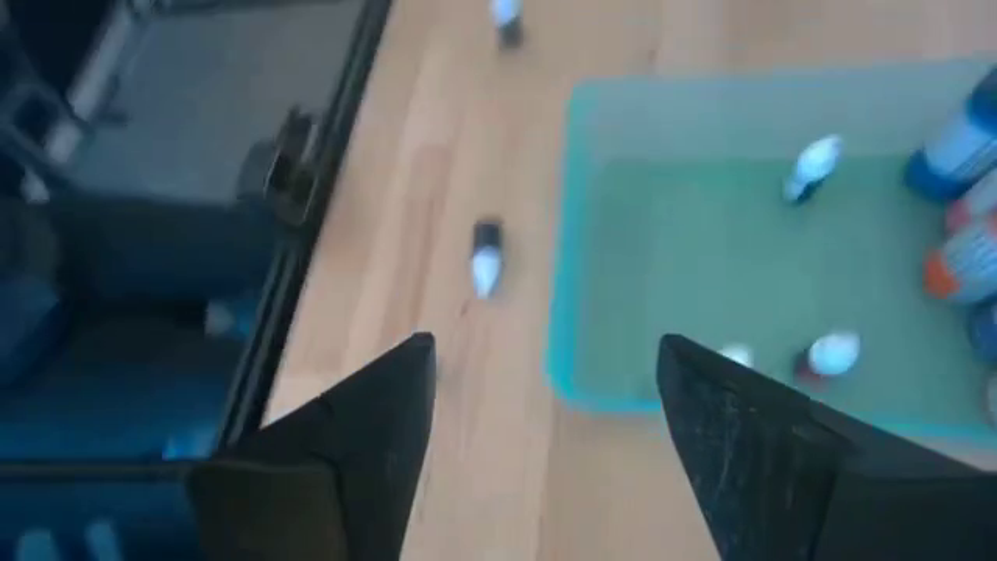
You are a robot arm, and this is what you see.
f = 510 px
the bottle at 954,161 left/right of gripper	right
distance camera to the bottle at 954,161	10 inches
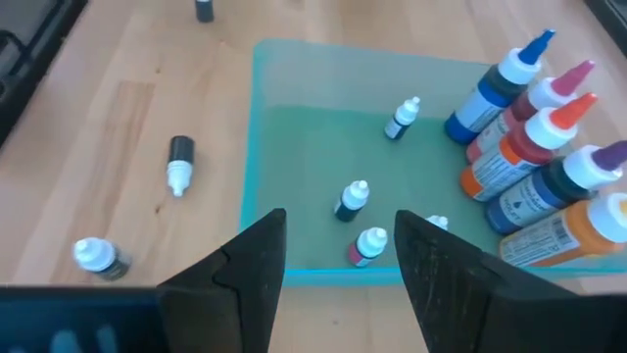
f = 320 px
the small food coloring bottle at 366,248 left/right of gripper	right
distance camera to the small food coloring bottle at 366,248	8 inches
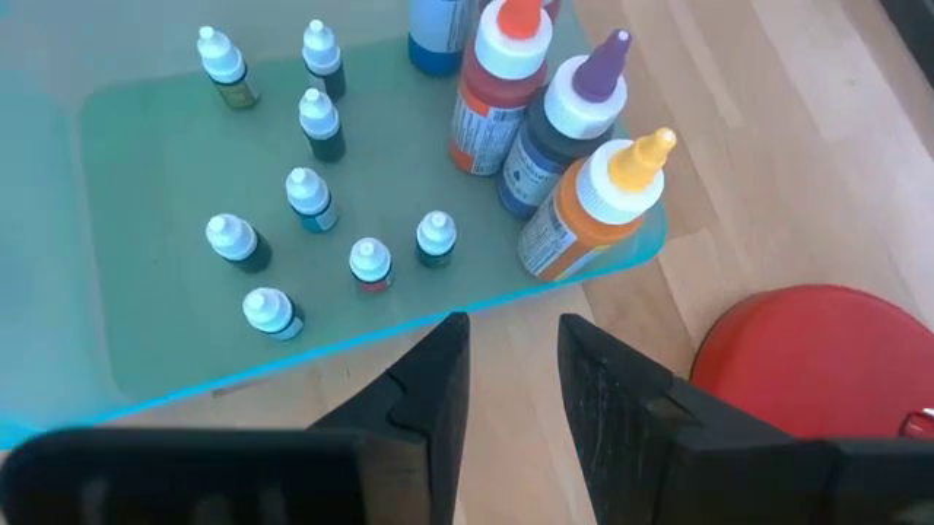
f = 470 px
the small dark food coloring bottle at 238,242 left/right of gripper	left
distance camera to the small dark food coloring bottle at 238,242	8 inches
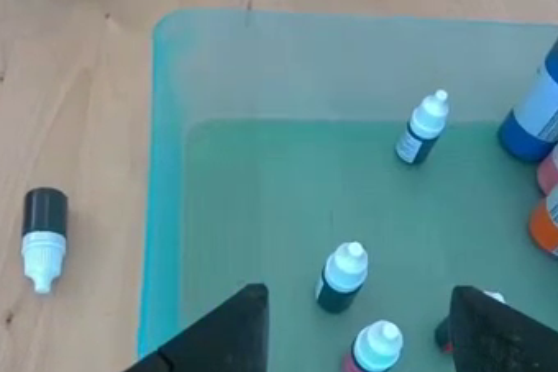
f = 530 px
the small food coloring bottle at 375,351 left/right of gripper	right
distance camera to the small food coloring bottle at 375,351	8 inches
